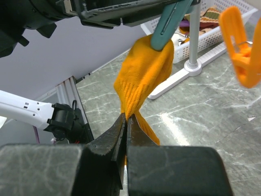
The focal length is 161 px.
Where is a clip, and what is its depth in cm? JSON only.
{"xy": [167, 24], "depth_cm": 13.3}
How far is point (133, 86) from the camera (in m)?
0.133
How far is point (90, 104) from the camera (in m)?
0.625
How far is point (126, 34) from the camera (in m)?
0.714
